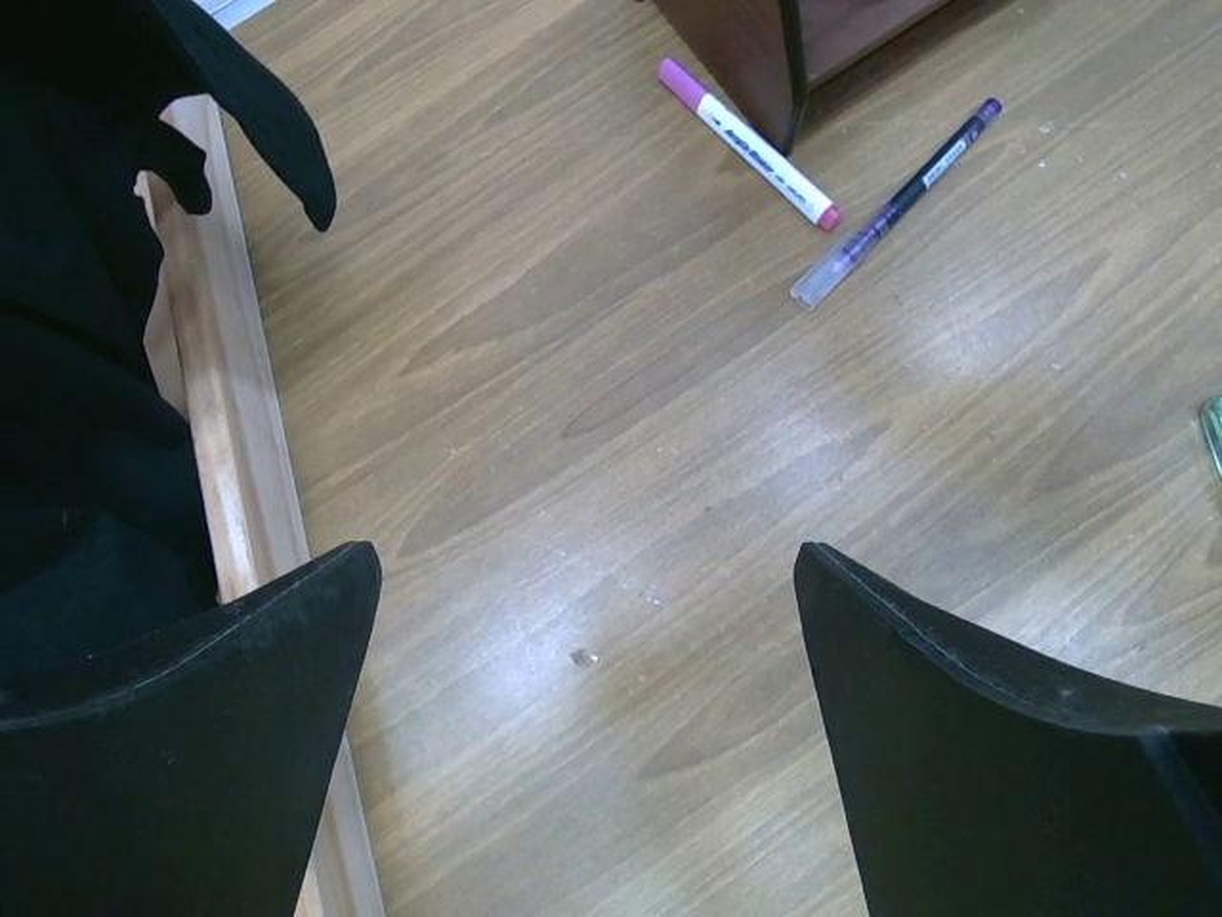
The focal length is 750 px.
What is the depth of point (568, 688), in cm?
33.7
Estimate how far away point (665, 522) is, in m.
0.347
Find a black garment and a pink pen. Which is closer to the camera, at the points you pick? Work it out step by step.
Black garment: at (104, 533), depth ≈ 27.8 cm
Pink pen: at (728, 125), depth ≈ 37.2 cm
Compare the depths: 27.8 < 37.2
Answer: black garment
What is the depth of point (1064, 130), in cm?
36.6
